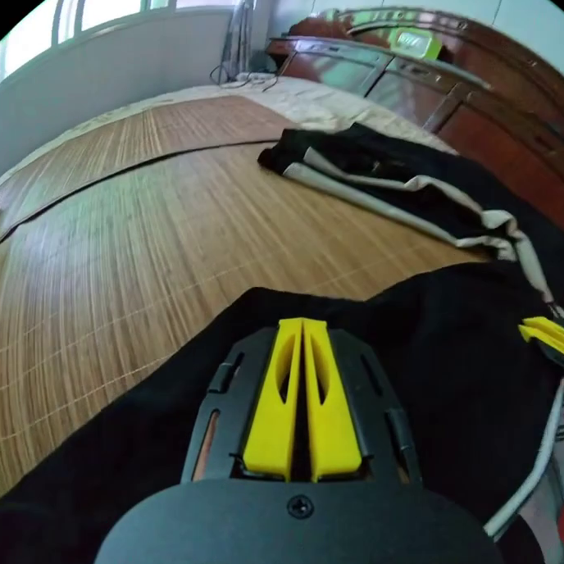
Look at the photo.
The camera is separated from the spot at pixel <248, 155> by 471 millimeters.
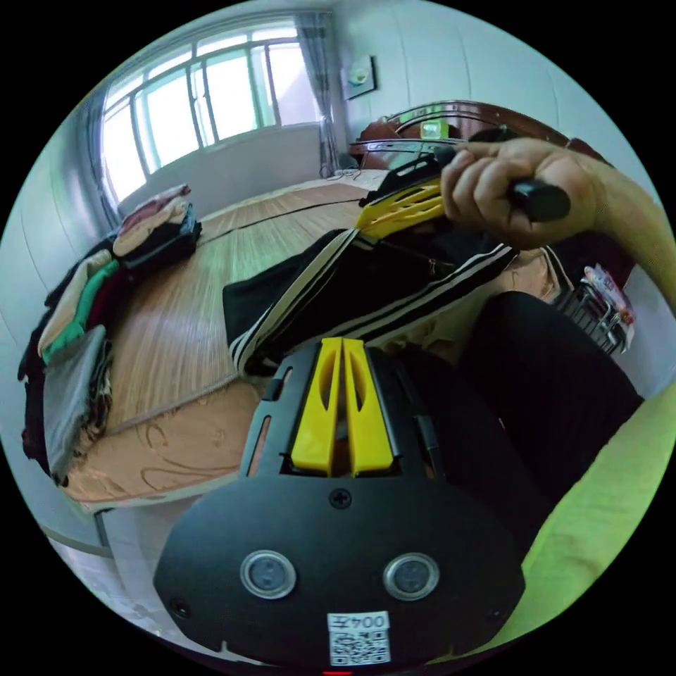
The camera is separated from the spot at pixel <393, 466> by 62 millimeters.
